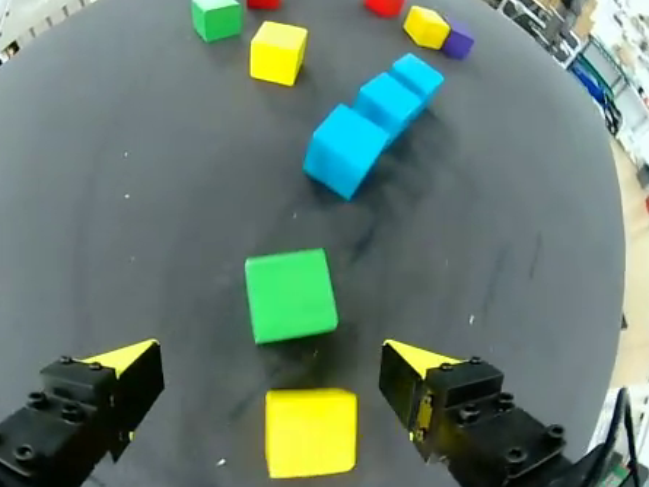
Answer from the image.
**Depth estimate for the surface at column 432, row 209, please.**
17.5 cm, roughly.

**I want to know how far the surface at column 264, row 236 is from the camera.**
Estimated at 14.5 cm.

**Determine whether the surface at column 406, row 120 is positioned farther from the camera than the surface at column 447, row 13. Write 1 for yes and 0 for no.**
0

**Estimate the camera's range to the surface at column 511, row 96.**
Roughly 25.9 cm from the viewpoint.

